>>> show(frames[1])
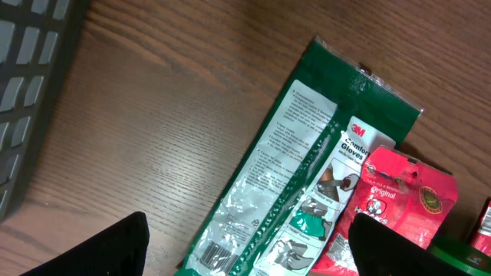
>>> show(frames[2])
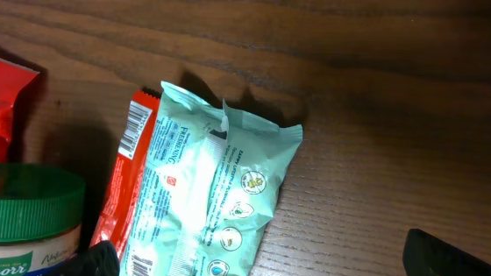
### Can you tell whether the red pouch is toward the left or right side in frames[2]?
left

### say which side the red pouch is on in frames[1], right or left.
right

